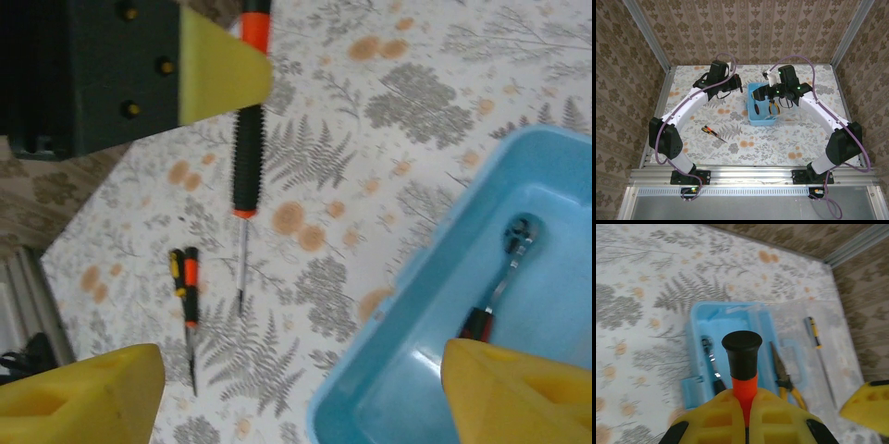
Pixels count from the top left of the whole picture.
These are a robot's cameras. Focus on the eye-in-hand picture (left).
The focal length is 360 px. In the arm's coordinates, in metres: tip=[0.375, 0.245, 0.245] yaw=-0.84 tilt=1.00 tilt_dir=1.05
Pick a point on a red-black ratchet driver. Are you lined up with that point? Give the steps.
Red-black ratchet driver: pixel (504, 268)
Going straight down, the gripper lands at: (430, 391)
Offset right in the picture: about 0.071 m
Offset up in the picture: about 0.082 m
Picture right, in the arm's axes = (cos(yaw), sin(yaw)) = (cos(-0.84), sin(-0.84)) = (0.667, -0.745)
Picture up, in the arm's axes = (-sin(yaw), cos(yaw)) = (0.745, 0.667)
Move = offset right * picture right + offset up * picture up = 0.071 * (0.667, -0.745) + 0.082 * (0.745, 0.667) = (0.108, 0.002) m
Goal = tip + move = (0.375, 0.245) + (0.108, 0.002) = (0.483, 0.247) m
Length of the move = sqrt(0.108^2 + 0.002^2) = 0.108 m
Lined up (within 0.02 m)? 0.108 >= 0.02, so no
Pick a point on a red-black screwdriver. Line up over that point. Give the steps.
Red-black screwdriver: pixel (248, 139)
Going straight down, the gripper lands at: (430, 391)
Offset right in the picture: about -0.023 m
Offset up in the picture: about 0.084 m
Picture right, in the arm's axes = (cos(yaw), sin(yaw)) = (cos(-0.84), sin(-0.84)) = (0.667, -0.745)
Picture up, in the arm's axes = (-sin(yaw), cos(yaw)) = (0.745, 0.667)
Move = offset right * picture right + offset up * picture up = -0.023 * (0.667, -0.745) + 0.084 * (0.745, 0.667) = (0.047, 0.073) m
Goal = tip + move = (0.375, 0.245) + (0.047, 0.073) = (0.422, 0.318) m
Length of the move = sqrt(0.047^2 + 0.073^2) = 0.087 m
Lined up to begin with (within 0.02 m)? 0.087 >= 0.02, so no
